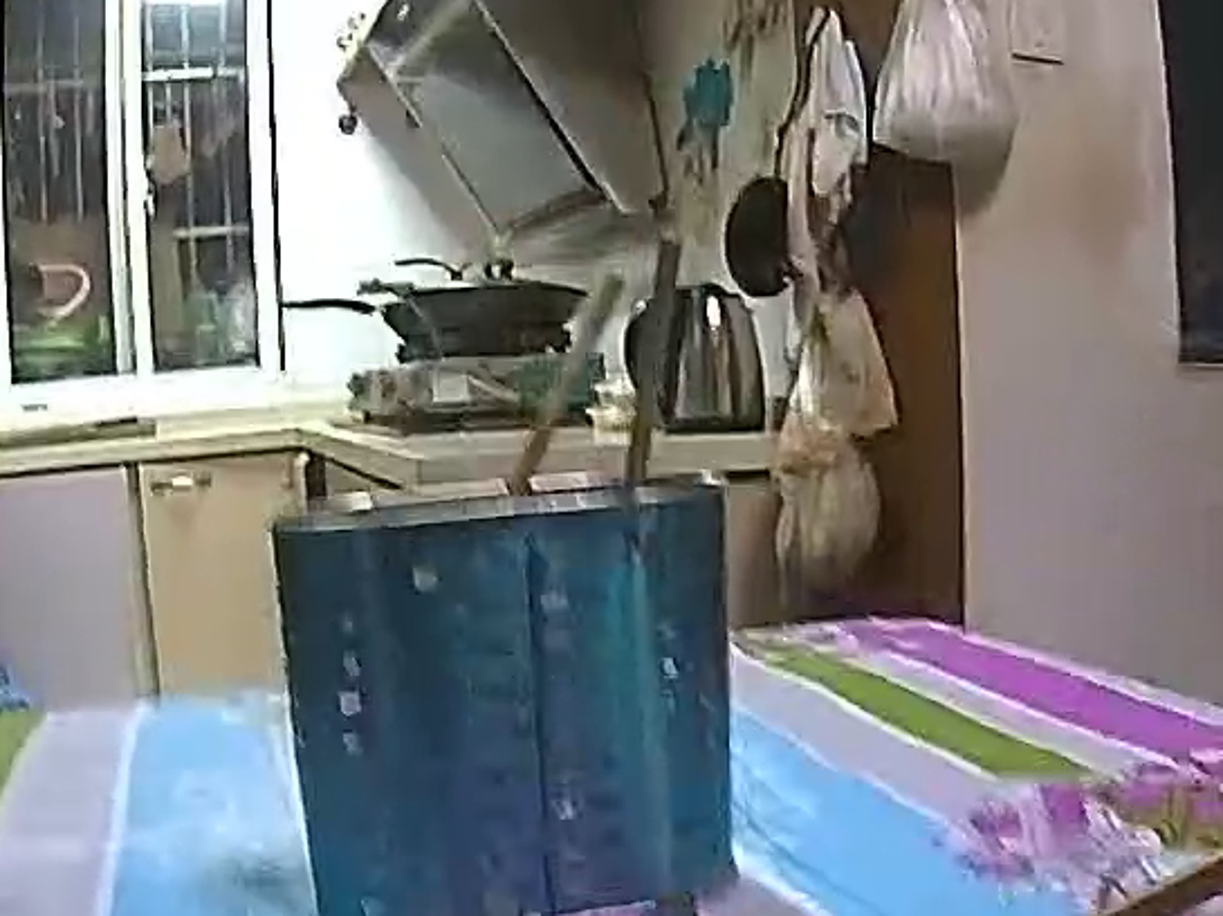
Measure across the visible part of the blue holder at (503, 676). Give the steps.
True span ≈ 14.3 cm
Opposite edges: (294, 730), (728, 693)
Span in pixels = √((728 - 294)² + (730 - 693)²) = 436 px
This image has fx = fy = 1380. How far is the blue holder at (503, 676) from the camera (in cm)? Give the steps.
Distance from the camera = focal length · true span / span in pixels = 1380 · 14.3 / 436 = 45.3 cm
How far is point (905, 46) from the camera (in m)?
1.424
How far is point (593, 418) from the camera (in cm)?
212.4
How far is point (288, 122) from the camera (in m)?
3.384
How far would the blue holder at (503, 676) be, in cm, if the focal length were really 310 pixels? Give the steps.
Distance from the camera = focal length · true span / span in pixels = 310 · 14.3 / 436 = 10.2 cm
